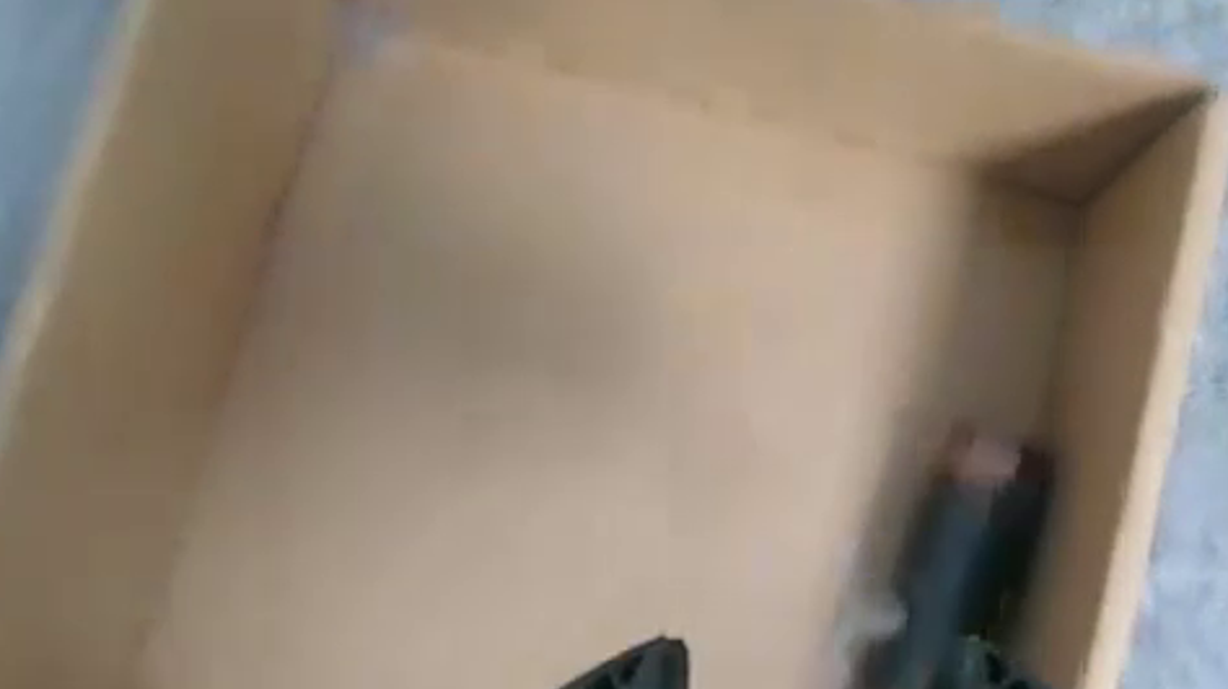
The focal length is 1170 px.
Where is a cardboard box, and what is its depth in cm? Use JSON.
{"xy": [524, 283], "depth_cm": 21.2}
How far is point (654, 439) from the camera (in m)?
0.210
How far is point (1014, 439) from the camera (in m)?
0.213
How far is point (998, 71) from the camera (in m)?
0.179
